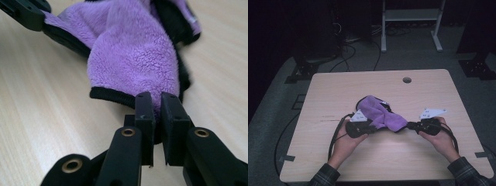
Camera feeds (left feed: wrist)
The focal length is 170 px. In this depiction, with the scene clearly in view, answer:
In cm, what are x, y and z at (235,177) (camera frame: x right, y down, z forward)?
(3.2, 2.5, 4.6)

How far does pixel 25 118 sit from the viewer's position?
0.18 m

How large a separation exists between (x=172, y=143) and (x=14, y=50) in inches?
10.54

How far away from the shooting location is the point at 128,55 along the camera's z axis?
13.5 centimetres

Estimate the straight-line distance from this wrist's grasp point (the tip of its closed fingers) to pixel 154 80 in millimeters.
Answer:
15

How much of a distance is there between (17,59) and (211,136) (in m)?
0.26

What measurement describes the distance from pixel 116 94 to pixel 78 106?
9.2cm

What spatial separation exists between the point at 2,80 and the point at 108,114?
14.6 cm

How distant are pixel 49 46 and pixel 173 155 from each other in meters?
0.24

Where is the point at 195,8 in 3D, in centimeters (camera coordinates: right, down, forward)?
(11.7, -14.0, 26.6)

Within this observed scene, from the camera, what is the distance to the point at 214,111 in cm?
15.8

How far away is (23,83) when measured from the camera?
0.695 feet

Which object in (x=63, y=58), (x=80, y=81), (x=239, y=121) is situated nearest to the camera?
(x=239, y=121)

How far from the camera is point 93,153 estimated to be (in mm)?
151

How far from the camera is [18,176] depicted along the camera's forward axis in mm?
149

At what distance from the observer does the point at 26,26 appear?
0.17 m

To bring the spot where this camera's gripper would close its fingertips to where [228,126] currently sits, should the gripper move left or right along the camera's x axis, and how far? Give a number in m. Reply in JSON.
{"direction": "right", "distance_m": 0.079}

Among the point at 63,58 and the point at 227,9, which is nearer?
the point at 63,58

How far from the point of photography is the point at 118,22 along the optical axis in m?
0.17

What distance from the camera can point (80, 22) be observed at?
0.620ft

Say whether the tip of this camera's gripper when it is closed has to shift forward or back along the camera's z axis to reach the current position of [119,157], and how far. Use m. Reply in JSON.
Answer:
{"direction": "back", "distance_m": 0.054}

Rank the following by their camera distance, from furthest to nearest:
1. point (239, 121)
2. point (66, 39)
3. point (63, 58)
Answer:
1. point (63, 58)
2. point (66, 39)
3. point (239, 121)

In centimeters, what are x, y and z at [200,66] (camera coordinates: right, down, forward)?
(9.1, -3.2, 19.3)

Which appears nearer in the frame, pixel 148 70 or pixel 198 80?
pixel 148 70

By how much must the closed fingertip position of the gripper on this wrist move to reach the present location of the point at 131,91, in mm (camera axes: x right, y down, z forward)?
(-14, -8, -3)

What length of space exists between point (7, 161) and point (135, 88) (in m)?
0.14
